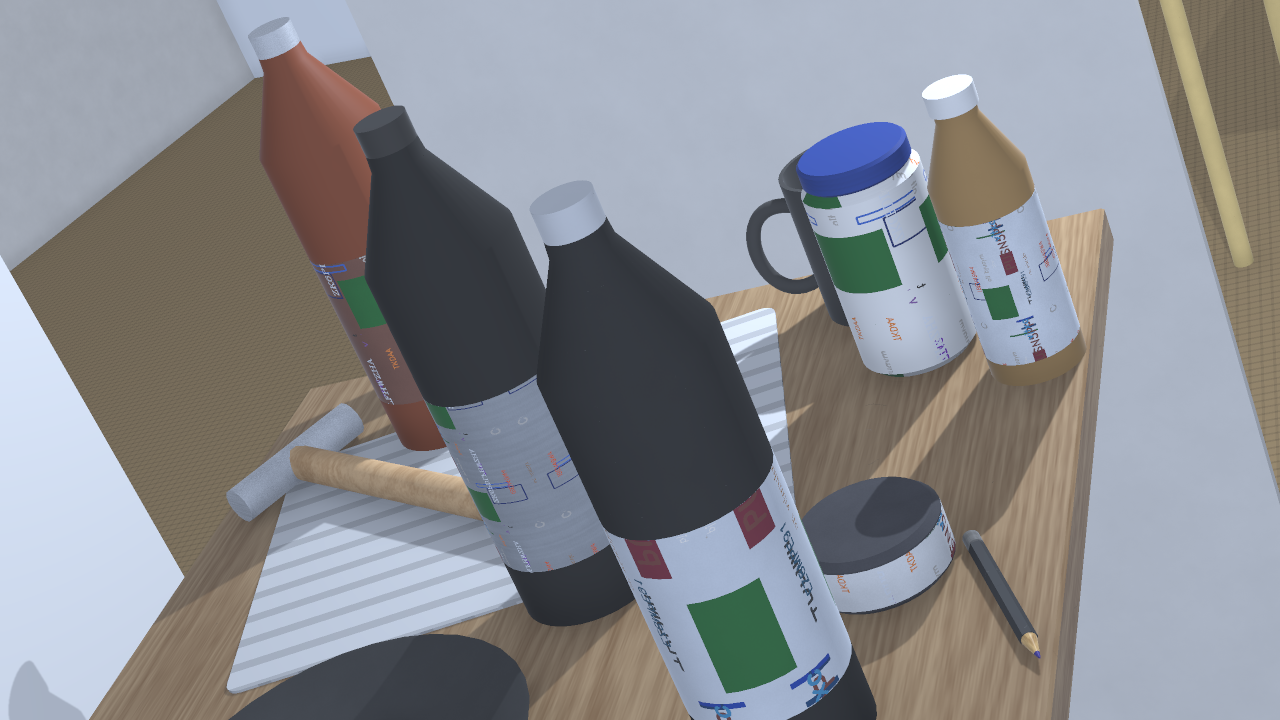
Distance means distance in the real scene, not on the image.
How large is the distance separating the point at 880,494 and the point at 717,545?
217 millimetres

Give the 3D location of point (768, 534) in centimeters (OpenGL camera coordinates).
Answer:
(5.9, -8.0, -97.5)

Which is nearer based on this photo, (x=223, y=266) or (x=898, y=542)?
(x=898, y=542)

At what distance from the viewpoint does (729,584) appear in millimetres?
972

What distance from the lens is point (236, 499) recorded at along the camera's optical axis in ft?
4.896

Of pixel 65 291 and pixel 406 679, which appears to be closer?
pixel 406 679

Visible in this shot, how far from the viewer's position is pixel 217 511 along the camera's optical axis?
11.709ft

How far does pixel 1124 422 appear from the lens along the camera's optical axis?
1918 millimetres

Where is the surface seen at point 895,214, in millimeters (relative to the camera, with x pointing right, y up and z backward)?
(154, 88, -1274)

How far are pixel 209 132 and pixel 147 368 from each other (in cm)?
148.0

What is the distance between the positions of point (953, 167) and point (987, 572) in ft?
0.809

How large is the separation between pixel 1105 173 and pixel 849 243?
58.2 centimetres

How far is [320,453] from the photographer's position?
4.892ft

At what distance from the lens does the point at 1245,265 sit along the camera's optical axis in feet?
9.837

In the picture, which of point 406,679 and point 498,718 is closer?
point 498,718

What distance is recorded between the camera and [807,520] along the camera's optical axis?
1.161 metres

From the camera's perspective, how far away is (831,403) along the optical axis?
1338mm
